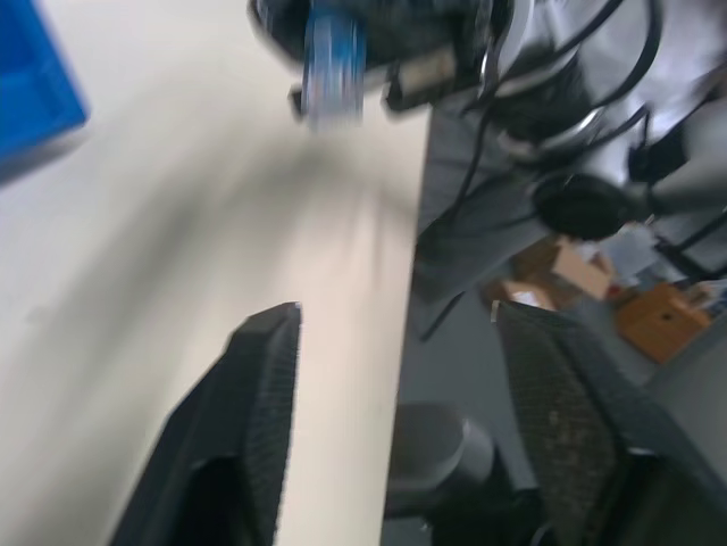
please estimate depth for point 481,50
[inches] 6.4
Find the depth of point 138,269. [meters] 0.204
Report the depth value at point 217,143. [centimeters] 28.1
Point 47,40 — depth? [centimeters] 18.9
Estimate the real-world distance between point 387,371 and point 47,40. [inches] 8.6
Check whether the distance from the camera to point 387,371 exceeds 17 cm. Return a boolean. true
